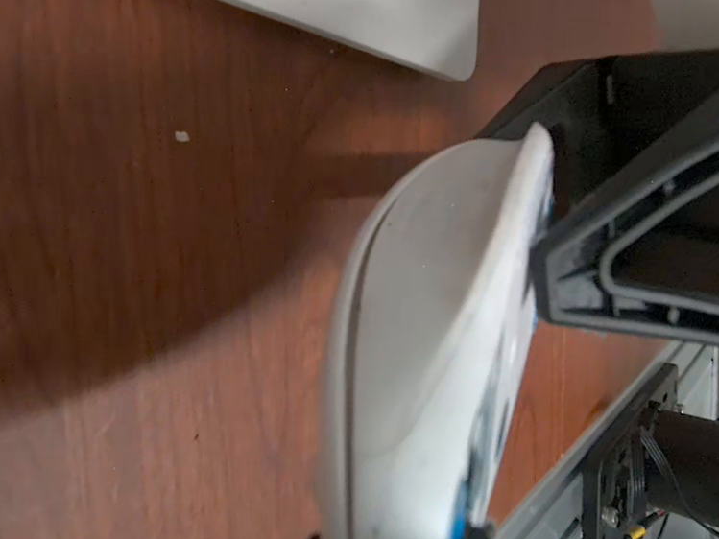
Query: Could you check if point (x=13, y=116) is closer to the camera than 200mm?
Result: yes
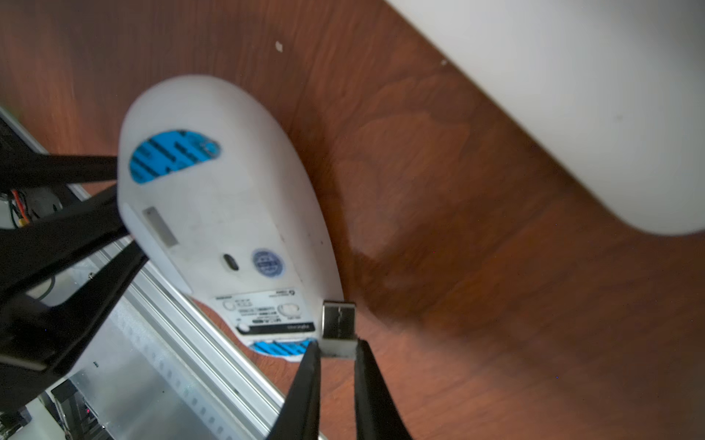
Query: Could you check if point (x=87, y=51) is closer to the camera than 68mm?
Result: no
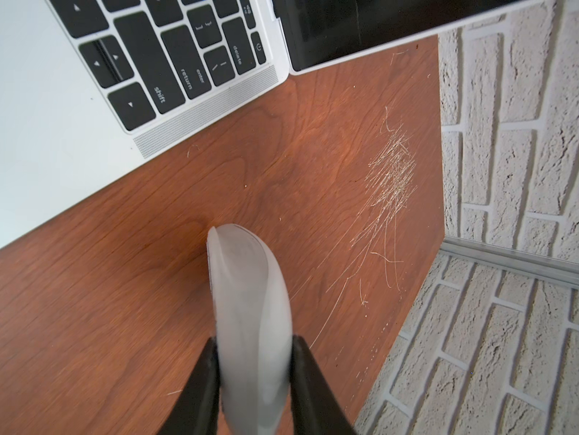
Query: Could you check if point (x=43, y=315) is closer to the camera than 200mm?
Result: yes
